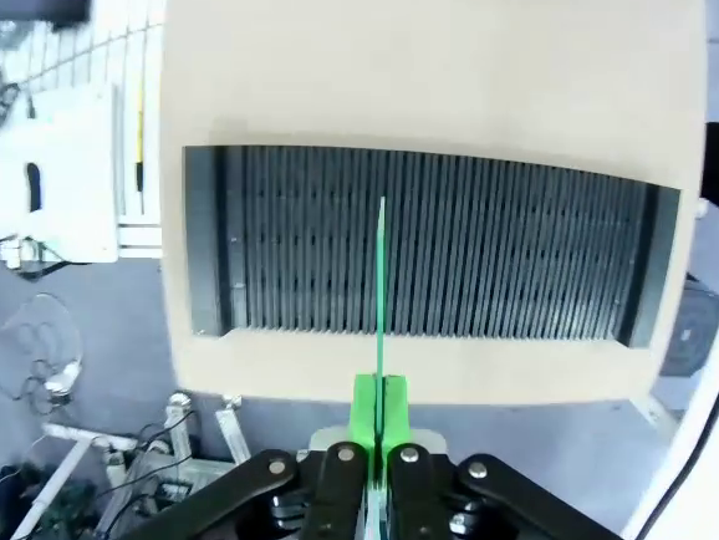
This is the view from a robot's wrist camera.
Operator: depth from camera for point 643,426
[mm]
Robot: 1594 mm
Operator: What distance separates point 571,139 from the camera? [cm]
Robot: 40.1 cm
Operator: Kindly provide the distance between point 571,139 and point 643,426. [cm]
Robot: 177.8 cm
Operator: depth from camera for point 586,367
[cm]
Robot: 47.3 cm
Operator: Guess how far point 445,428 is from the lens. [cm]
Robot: 156.1 cm
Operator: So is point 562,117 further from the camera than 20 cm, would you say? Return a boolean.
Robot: true
